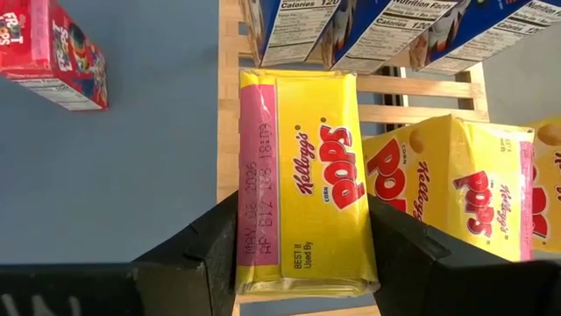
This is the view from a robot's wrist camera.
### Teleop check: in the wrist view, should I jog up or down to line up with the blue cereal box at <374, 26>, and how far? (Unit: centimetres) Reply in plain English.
About 6.8cm up.

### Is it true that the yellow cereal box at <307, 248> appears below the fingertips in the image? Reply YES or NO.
YES.

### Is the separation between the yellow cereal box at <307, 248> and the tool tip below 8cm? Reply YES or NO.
YES

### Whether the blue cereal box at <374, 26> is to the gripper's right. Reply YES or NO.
YES

